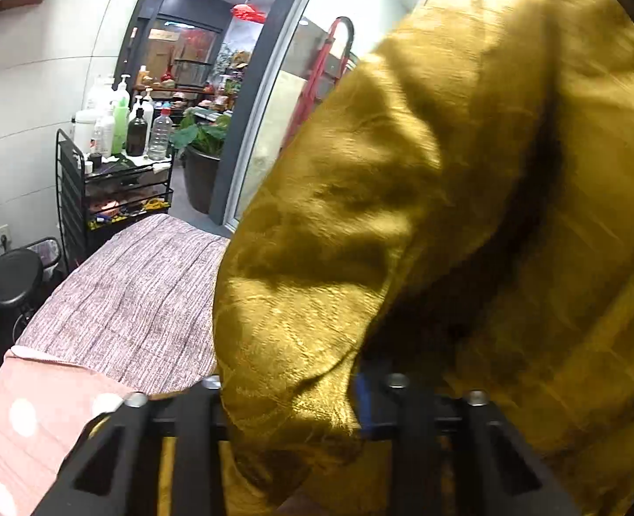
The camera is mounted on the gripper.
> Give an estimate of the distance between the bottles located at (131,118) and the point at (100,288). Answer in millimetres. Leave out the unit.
616
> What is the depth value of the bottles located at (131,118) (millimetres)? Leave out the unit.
648
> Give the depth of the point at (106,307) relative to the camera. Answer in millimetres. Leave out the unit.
381
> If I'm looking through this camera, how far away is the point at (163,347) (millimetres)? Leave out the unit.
382
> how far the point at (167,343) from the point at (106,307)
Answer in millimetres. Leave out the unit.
147
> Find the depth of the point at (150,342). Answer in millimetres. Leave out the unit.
378
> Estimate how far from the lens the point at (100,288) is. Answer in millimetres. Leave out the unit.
396
